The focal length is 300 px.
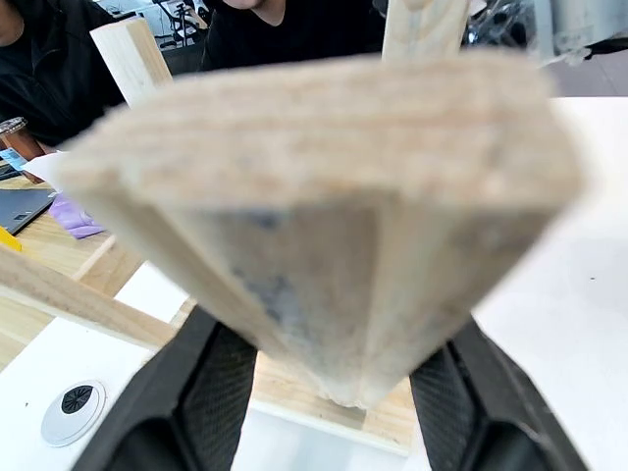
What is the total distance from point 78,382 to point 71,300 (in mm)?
205

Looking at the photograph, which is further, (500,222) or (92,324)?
(92,324)

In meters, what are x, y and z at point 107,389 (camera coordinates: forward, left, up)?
(0.261, 0.190, -0.115)

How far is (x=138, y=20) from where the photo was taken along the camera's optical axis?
11.9cm

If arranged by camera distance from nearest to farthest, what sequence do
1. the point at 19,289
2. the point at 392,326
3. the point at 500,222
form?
the point at 500,222 → the point at 392,326 → the point at 19,289

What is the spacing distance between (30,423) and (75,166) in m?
0.337

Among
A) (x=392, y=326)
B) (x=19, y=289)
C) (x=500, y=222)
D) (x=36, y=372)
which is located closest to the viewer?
(x=500, y=222)

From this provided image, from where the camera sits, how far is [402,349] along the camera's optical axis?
64 mm

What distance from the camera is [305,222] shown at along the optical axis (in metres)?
0.040

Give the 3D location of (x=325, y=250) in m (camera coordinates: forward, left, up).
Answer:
(0.042, 0.000, 0.001)

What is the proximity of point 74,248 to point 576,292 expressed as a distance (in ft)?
2.065

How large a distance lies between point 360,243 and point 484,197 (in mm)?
16

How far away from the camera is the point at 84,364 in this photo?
0.280 metres

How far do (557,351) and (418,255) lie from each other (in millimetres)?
262

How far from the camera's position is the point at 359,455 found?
201 mm

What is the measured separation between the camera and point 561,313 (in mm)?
248

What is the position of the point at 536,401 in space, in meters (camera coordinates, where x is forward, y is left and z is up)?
(0.056, -0.040, -0.027)

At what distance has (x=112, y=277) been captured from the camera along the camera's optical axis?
16.6 cm

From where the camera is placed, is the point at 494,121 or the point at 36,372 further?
the point at 36,372

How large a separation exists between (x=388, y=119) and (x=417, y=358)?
0.051m

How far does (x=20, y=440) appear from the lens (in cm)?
24.0

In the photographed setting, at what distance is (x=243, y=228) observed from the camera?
42 millimetres

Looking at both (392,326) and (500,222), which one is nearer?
(500,222)
